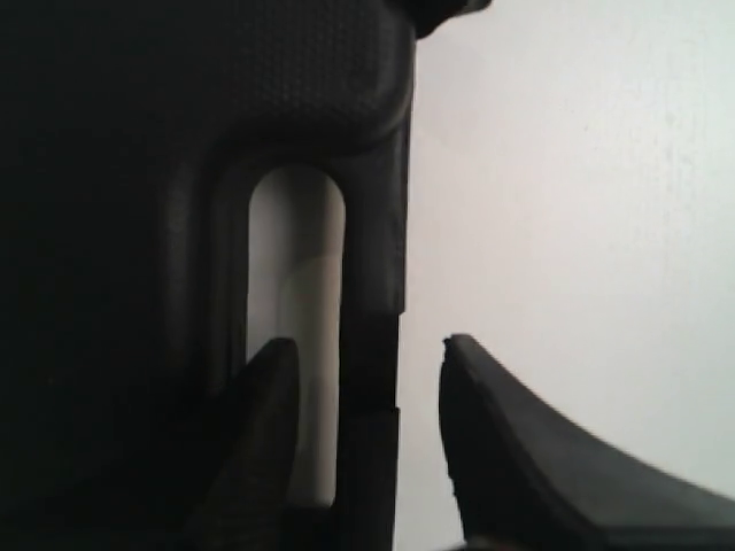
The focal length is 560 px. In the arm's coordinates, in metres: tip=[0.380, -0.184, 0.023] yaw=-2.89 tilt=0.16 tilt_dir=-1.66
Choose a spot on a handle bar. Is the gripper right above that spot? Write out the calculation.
Handle bar: at (374, 263)
Going straight down, the gripper lands at: (373, 400)
Error right in the picture ~ 0.000 m
Error up in the picture ~ 0.032 m
Picture right, in the arm's axes = (cos(yaw), sin(yaw)) = (cos(-2.89), sin(-2.89)) = (-0.969, -0.249)
Picture up, in the arm's axes = (-sin(yaw), cos(yaw)) = (0.249, -0.969)
Move = error right * picture right + error up * picture up = 0.000 * (-0.969, -0.249) + 0.032 * (0.249, -0.969) = (0.008, -0.031) m
Target = tip + move = (0.380, -0.184) + (0.008, -0.031) = (0.388, -0.215) m
Length of the move = sqrt(0.008**2 + (-0.031)**2) = 0.032 m
Lined up (within 0.02 m)? 0.032 >= 0.02, so no
